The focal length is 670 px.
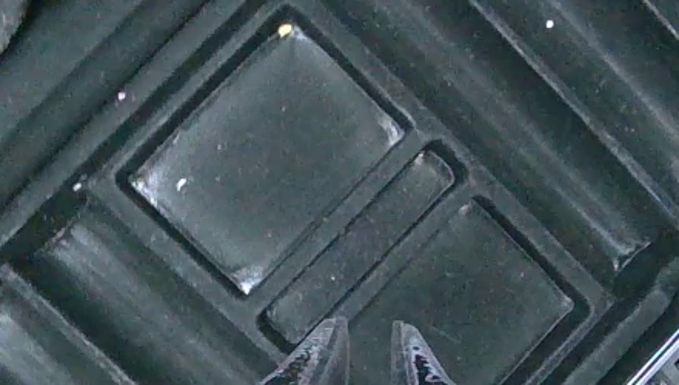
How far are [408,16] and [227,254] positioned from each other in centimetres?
12.1

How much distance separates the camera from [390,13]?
274 mm

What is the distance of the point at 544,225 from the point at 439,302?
55mm

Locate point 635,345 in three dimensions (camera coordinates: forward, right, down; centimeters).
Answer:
(24.5, 11.5, 5.9)

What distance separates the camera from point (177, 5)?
0.238 meters

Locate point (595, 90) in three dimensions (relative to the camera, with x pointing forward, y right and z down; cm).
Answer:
(27.8, 10.9, -4.3)

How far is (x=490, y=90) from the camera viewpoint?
0.275 m

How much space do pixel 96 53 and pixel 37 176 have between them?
5.0 centimetres

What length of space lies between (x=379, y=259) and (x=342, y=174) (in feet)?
0.126

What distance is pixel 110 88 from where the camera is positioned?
241mm

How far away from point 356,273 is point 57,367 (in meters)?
0.122

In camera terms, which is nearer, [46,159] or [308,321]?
[46,159]

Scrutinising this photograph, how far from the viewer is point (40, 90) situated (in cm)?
22.4

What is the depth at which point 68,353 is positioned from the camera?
258 mm

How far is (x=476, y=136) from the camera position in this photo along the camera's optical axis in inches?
10.85

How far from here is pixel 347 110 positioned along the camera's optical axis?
27.7 centimetres

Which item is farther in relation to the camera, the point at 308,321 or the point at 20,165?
the point at 308,321

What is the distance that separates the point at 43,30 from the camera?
220 millimetres

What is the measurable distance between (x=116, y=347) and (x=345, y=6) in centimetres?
15.9

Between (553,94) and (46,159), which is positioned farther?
(553,94)

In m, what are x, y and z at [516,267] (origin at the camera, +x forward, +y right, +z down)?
(0.282, 0.077, 0.032)
